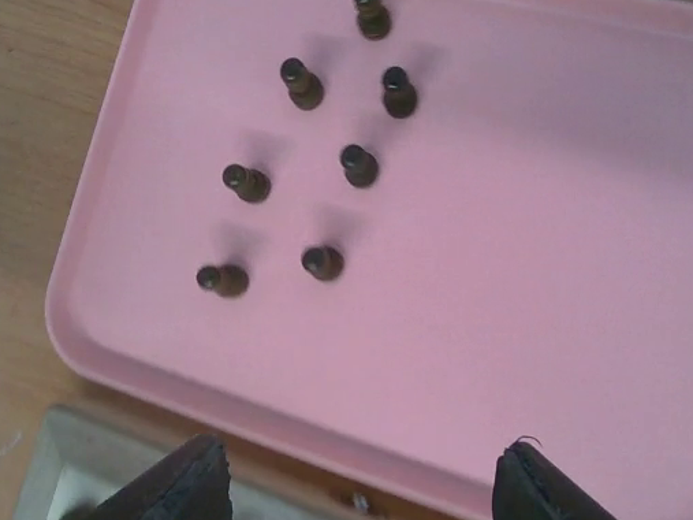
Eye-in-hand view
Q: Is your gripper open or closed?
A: Open
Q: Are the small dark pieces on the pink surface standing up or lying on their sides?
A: Standing up
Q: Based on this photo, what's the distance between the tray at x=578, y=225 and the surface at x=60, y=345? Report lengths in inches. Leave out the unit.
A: 9.4
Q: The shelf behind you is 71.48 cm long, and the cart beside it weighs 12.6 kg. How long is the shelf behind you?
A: 71.48 cm
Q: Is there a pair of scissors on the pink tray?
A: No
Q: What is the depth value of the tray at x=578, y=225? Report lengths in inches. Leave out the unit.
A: 8.7
